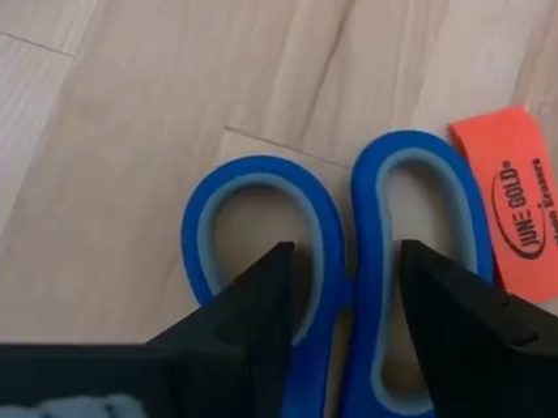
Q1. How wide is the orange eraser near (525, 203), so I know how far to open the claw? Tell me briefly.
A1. It measures about 0.019 m.

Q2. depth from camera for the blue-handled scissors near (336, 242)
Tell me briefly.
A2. Looks like 0.096 m.

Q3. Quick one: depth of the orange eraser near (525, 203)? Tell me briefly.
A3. I'd estimate 0.105 m.

